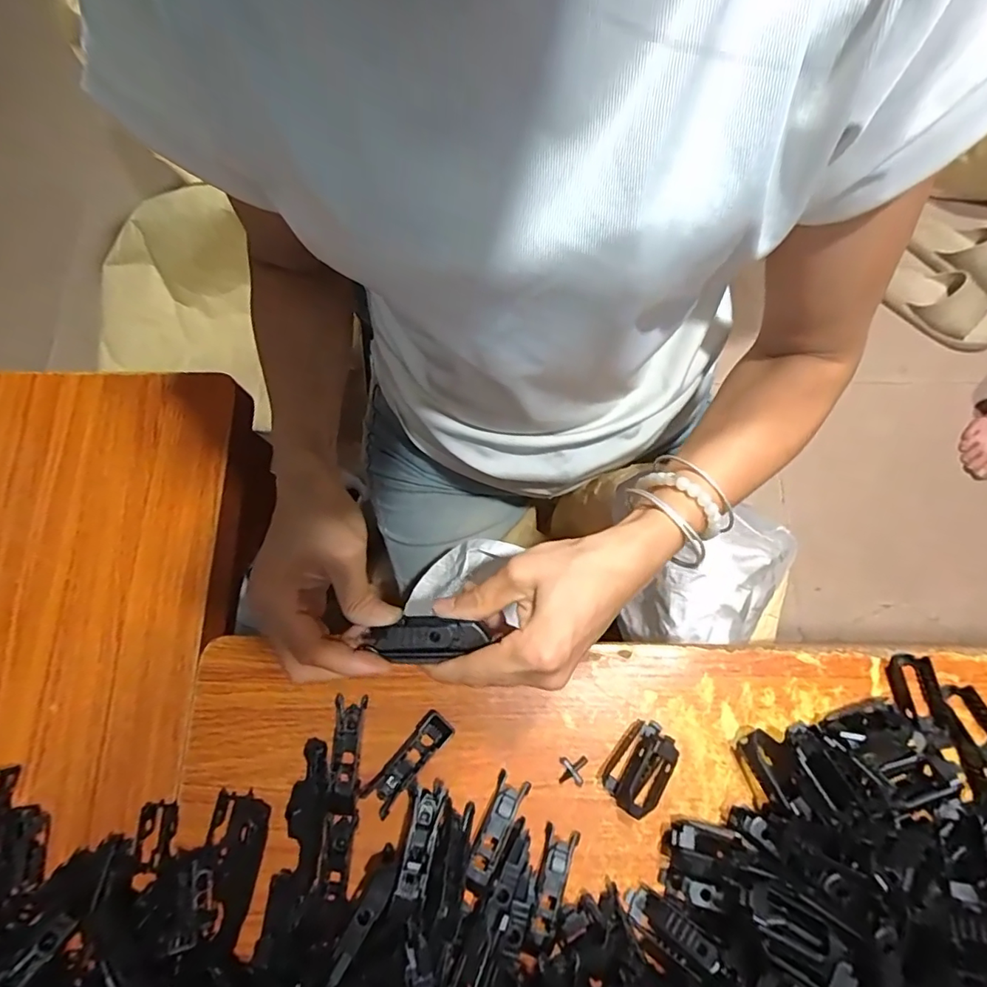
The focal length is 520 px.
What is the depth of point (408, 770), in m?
0.325
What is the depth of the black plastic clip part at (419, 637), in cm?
28.2
